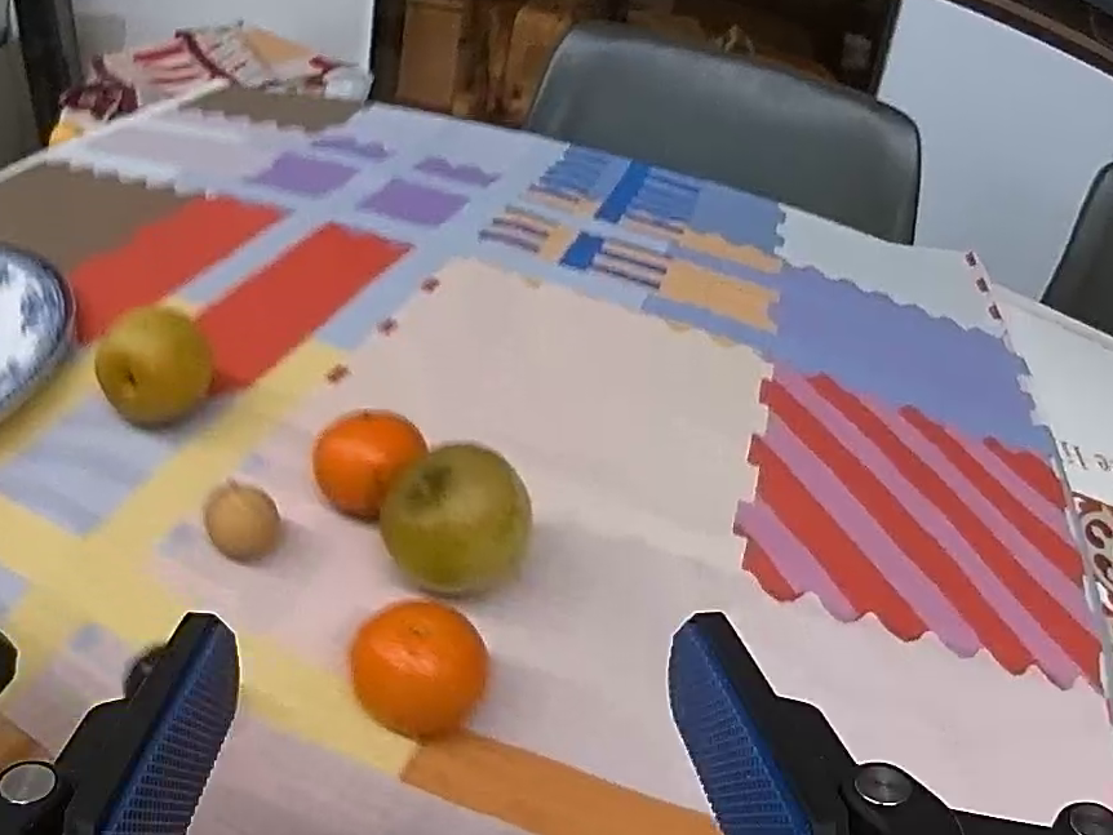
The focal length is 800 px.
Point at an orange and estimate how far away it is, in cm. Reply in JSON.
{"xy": [420, 667], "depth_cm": 21.0}
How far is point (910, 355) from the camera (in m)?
0.448
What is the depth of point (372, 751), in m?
0.219
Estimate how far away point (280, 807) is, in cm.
20.1
